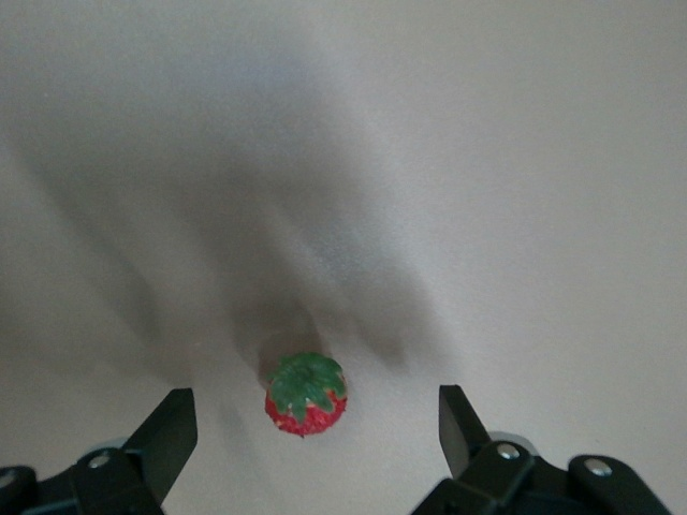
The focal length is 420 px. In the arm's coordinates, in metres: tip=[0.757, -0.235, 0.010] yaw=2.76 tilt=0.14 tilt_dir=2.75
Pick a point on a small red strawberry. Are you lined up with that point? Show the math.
Small red strawberry: at (306, 397)
Spot straight below the gripper: (318, 410)
Gap right in the picture ≈ -0.005 m
Gap up in the picture ≈ 0.012 m
Picture right, in the arm's axes = (cos(yaw), sin(yaw)) = (cos(2.76), sin(2.76)) = (-0.928, 0.372)
Picture up, in the arm's axes = (-sin(yaw), cos(yaw)) = (-0.372, -0.928)
Move = gap right * picture right + gap up * picture up = -0.005 * (-0.928, 0.372) + 0.012 * (-0.372, -0.928) = (0.000, -0.013) m
Goal = tip + move = (0.757, -0.235) + (0.000, -0.013) = (0.757, -0.248) m
Length of the move = sqrt(0.000^2 + (-0.013)^2) = 0.013 m
Lined up (within 0.02 m)? 0.013 < 0.02, so yes
